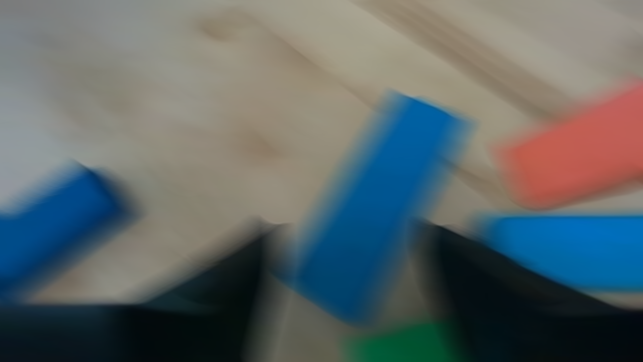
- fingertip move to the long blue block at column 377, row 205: Right: 0.9cm / up: 0.8cm / forward: 1.1cm
